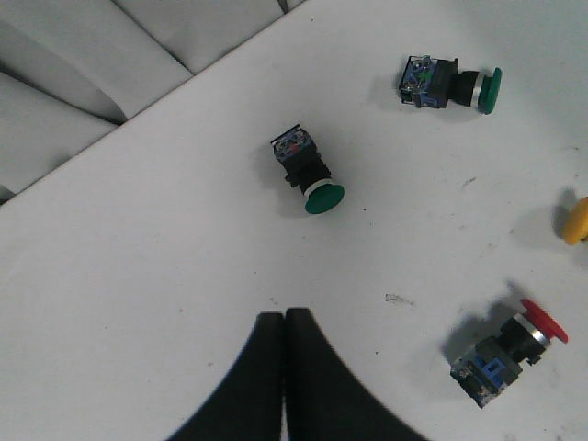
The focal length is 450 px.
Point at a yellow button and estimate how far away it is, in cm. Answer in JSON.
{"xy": [572, 225], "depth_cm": 33.2}
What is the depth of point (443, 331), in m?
0.366
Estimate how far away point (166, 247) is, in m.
0.458
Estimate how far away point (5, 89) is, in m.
0.371
